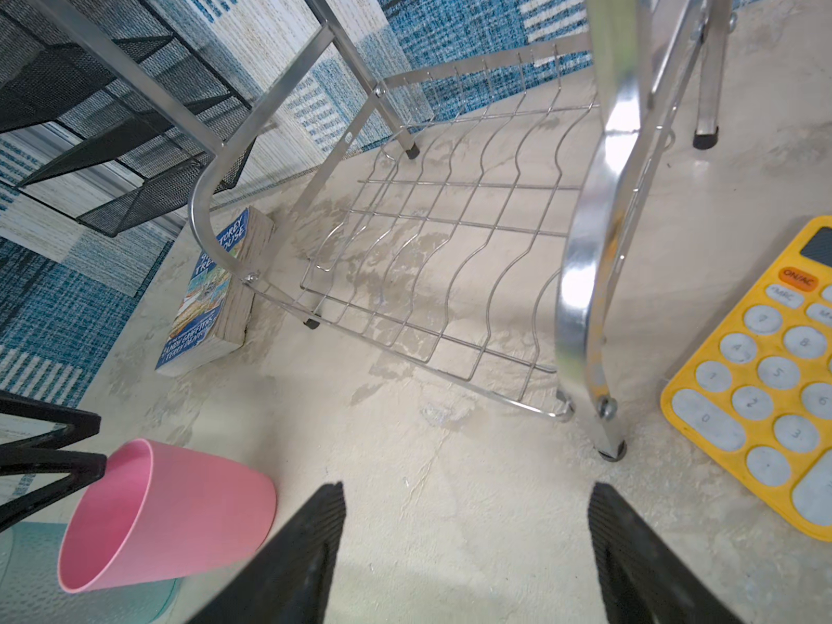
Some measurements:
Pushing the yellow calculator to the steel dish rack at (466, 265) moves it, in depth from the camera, farther
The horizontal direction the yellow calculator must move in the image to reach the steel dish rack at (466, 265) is left.
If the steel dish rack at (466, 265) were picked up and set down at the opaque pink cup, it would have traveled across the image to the left.
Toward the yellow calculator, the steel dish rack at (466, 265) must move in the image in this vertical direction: down.
